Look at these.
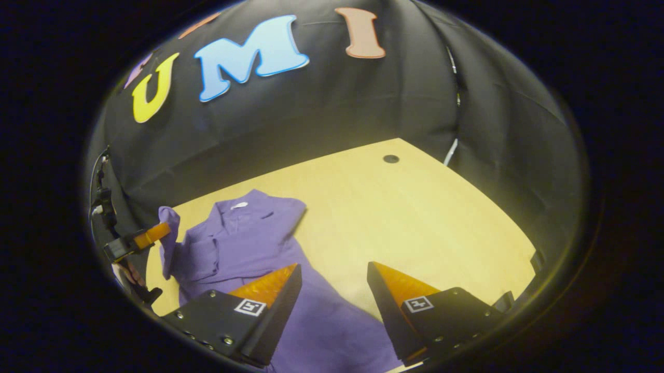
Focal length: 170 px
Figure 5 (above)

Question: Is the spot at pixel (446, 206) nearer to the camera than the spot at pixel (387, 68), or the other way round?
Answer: Out of the spot at pixel (387, 68) and the spot at pixel (446, 206), closest to the camera is the spot at pixel (446, 206).

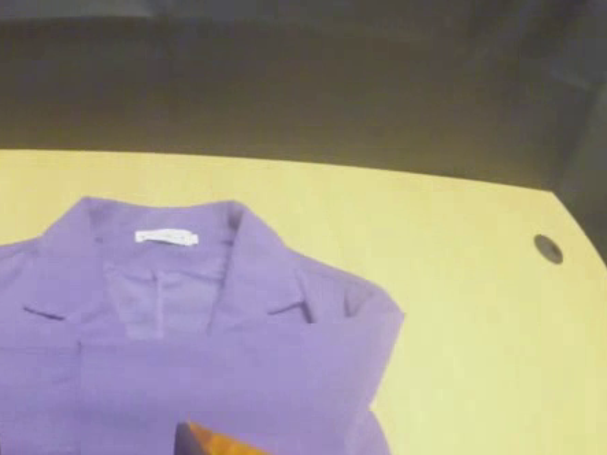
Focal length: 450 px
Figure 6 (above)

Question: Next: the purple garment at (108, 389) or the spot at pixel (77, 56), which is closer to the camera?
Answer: Looking at the purple garment at (108, 389) and the spot at pixel (77, 56), the camera sits closer to the purple garment at (108, 389).

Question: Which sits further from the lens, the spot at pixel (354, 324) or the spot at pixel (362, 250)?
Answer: Of the spot at pixel (362, 250) and the spot at pixel (354, 324), the one sitting further away is the spot at pixel (362, 250).

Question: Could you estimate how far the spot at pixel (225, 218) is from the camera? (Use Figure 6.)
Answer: The spot at pixel (225, 218) lies at roughly 0.396 m from the camera.

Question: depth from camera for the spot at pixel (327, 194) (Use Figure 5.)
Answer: The estimated depth of the spot at pixel (327, 194) from the camera is 0.430 m.

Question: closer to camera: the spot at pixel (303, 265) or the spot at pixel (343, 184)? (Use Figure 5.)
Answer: Of the spot at pixel (303, 265) and the spot at pixel (343, 184), the one in front from the camera's view is the spot at pixel (303, 265).

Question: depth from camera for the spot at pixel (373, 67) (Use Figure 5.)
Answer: The depth of the spot at pixel (373, 67) is 0.406 m.

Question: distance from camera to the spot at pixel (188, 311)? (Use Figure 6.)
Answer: From the lens, the spot at pixel (188, 311) is about 0.320 m away.

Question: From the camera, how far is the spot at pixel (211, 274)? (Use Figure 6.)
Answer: The z-distance from the camera to the spot at pixel (211, 274) is 0.354 m.

